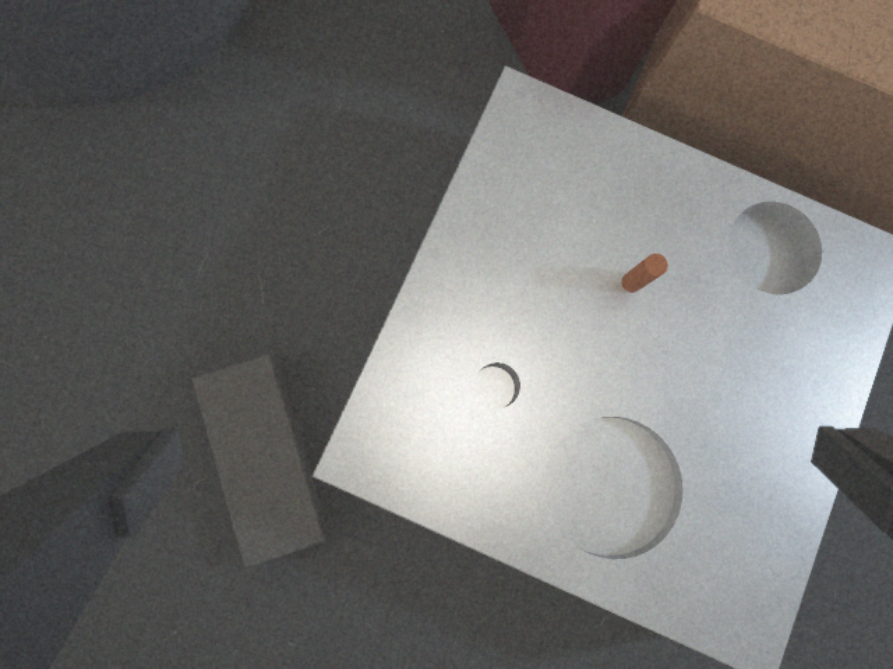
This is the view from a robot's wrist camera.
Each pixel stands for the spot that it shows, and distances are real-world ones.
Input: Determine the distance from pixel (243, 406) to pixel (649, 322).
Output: Approx. 16.4cm.
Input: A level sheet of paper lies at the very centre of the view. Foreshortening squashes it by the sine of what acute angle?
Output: Approx. 81 deg.
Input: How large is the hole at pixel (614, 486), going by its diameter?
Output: Approx. 4.8cm.
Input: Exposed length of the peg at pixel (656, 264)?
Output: Approx. 2.4cm.
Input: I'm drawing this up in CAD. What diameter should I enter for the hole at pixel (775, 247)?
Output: Approx. 3.5cm.
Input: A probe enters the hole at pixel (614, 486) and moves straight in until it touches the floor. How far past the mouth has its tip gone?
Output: Approx. 0.7cm.
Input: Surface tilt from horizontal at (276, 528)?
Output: Approx. 0 deg.
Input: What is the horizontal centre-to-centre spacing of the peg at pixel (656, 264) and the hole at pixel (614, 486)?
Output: Approx. 7.2cm.
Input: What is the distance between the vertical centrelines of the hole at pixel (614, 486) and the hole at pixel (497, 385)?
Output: Approx. 5.2cm.
